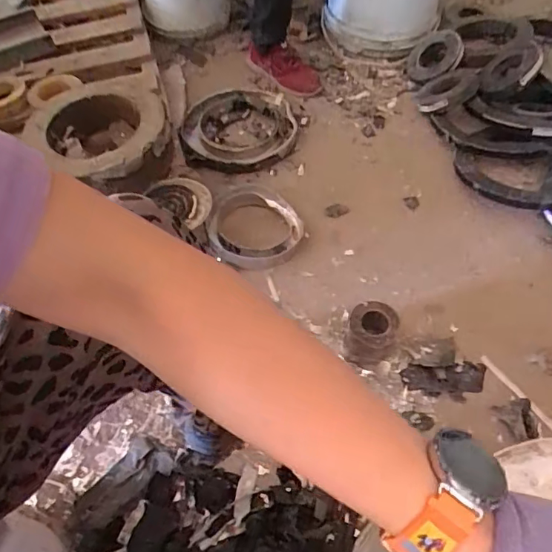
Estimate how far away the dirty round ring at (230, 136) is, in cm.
116.4
